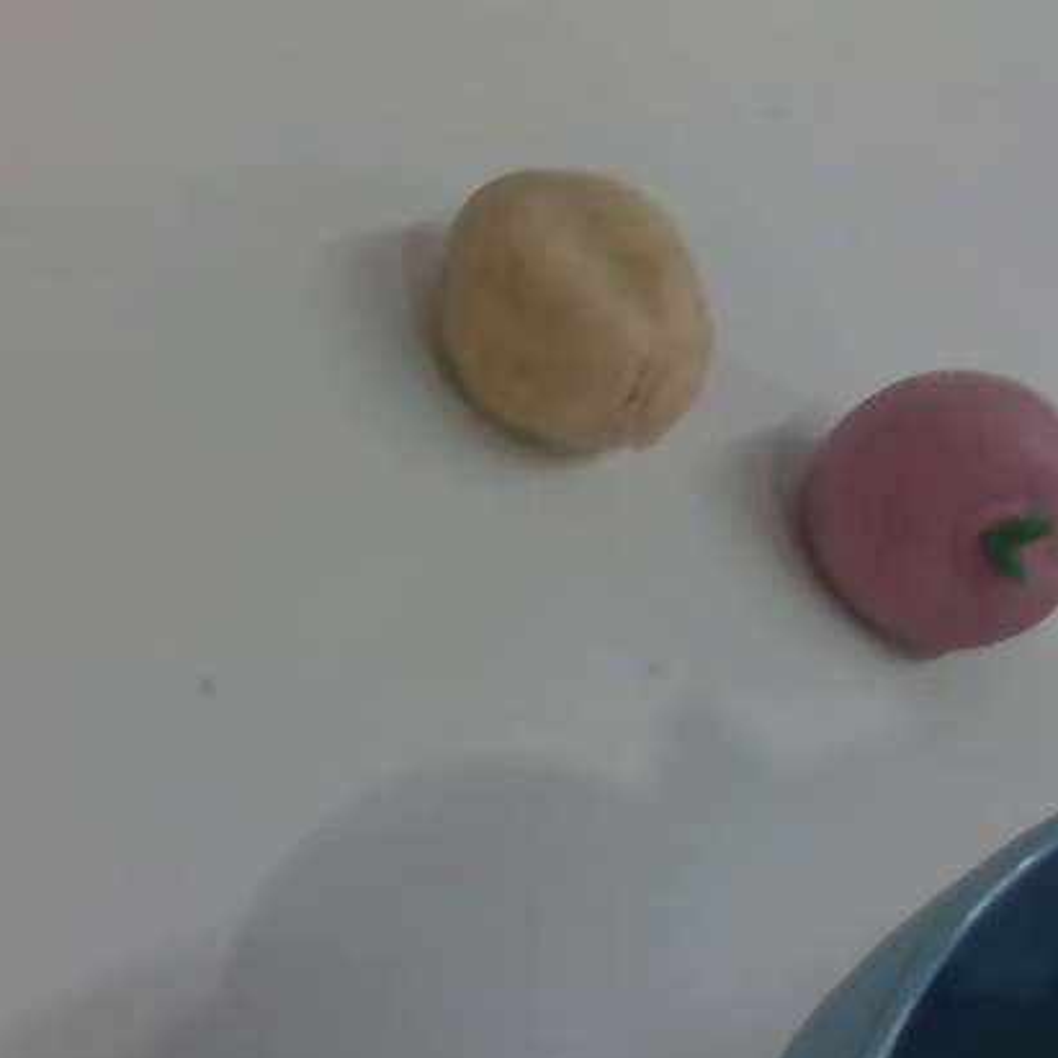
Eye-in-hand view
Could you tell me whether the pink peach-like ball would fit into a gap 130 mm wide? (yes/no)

Yes

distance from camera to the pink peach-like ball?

362 mm

